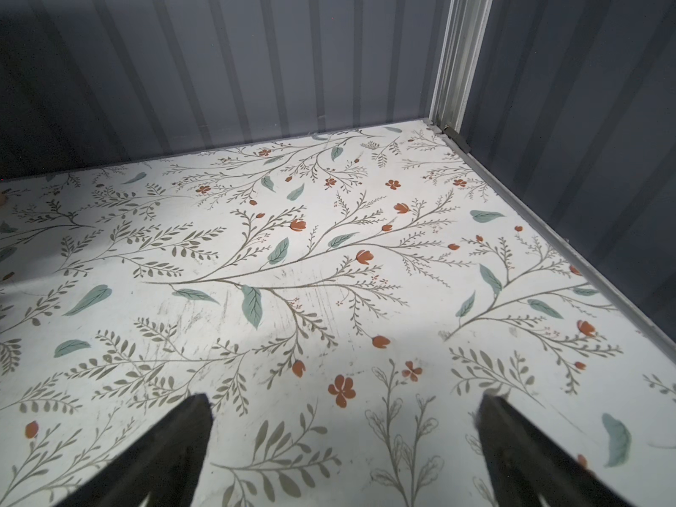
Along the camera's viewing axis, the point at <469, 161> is 14.5 inches out.
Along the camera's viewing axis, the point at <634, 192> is 9.1 inches out.
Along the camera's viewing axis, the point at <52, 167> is 15.4 inches out.
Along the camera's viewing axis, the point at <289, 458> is 6.2 inches out.
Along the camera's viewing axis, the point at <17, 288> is 9.6 inches out.
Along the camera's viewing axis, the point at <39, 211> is 12.3 inches out.
